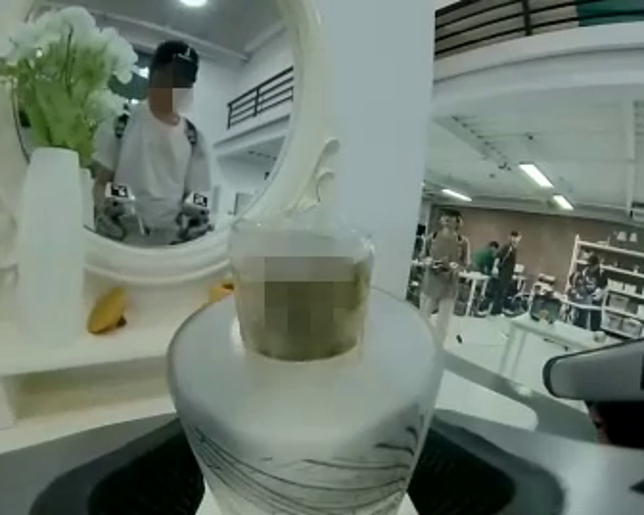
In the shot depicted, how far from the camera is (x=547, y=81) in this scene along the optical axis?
6.197 feet

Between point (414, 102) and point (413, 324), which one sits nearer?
point (413, 324)

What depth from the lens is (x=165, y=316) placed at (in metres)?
0.376

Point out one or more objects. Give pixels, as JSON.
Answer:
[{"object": "bottle", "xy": [299, 452]}]

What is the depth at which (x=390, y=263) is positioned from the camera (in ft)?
2.480

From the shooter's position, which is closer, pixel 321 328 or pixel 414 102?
pixel 321 328

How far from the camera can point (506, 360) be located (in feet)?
7.483

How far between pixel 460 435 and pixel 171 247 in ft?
1.366

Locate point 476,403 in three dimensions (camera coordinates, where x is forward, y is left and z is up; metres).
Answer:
(0.428, -0.264, -0.243)

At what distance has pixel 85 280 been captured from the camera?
0.301 meters

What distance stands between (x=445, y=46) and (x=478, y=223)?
11.267ft

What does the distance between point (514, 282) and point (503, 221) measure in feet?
3.936

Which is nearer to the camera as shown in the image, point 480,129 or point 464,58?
point 464,58

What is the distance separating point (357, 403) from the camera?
61mm

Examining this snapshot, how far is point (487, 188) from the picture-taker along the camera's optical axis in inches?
186.82

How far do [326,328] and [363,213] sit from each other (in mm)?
606

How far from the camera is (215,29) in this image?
405 mm

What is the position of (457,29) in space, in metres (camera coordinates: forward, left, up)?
(2.458, -1.427, 2.379)
